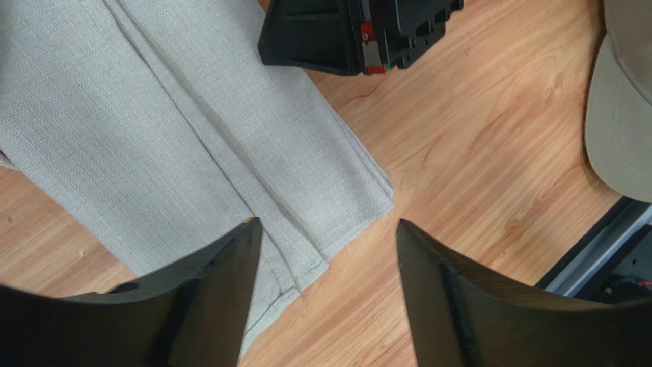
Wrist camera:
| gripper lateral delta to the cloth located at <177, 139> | left 9.2 centimetres |
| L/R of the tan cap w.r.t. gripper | right |
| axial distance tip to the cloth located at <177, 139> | 6.7 centimetres |
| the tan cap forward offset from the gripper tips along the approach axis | 16.6 centimetres |
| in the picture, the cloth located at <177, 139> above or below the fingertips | above |
